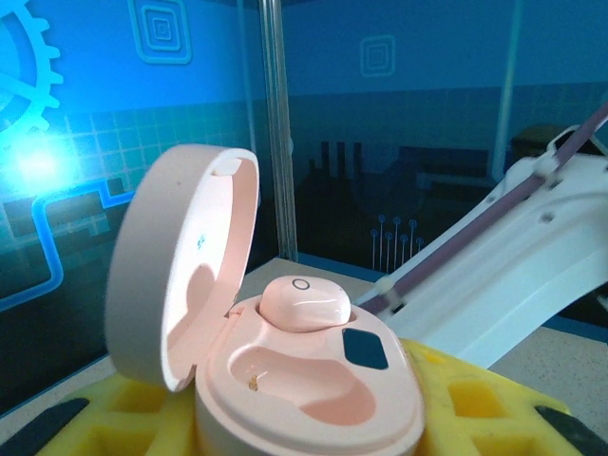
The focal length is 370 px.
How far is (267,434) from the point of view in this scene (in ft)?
0.162

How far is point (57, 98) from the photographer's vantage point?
1.789 feet

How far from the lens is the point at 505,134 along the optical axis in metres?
0.653

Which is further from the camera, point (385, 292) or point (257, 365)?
point (385, 292)

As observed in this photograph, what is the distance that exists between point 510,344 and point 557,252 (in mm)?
46

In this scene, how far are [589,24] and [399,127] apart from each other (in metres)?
0.328

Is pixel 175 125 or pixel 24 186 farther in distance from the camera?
pixel 175 125

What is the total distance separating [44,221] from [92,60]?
263 millimetres

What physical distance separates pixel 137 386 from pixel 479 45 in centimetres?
74.6

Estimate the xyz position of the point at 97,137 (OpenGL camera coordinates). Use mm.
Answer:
(-338, 148, -600)

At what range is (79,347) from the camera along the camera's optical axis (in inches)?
24.76

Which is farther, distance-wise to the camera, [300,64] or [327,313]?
[300,64]

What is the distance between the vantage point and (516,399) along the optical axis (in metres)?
0.061

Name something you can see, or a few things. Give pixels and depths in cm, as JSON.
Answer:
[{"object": "pink earbud", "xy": [304, 302], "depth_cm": 8.0}, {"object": "pink case", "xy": [380, 418], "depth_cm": 5.3}, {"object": "lid", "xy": [180, 285], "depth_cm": 7.2}]

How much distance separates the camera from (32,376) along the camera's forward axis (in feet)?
1.890

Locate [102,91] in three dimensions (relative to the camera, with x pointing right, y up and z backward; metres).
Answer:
(-0.328, 0.221, -0.595)

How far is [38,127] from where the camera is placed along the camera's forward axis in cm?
53.2

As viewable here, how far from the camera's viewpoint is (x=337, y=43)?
2.563ft
